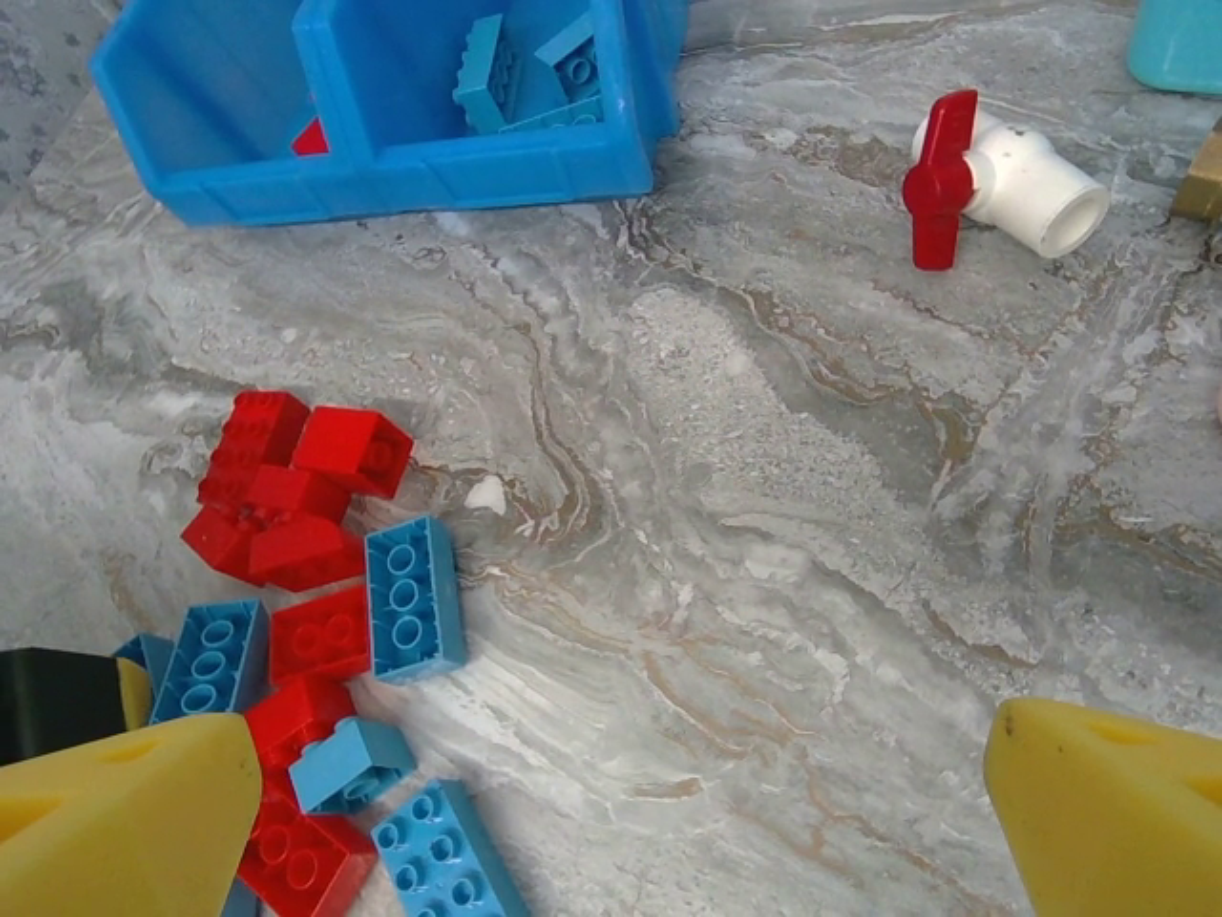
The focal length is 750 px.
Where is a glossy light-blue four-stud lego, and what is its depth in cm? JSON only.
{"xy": [218, 663], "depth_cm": 31.9}
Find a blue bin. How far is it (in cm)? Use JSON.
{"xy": [210, 85], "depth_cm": 45.5}
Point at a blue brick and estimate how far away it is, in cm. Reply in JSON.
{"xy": [447, 870], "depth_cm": 25.9}
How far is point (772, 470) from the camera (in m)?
0.306
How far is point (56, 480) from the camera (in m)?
0.437
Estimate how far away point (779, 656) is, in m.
0.274
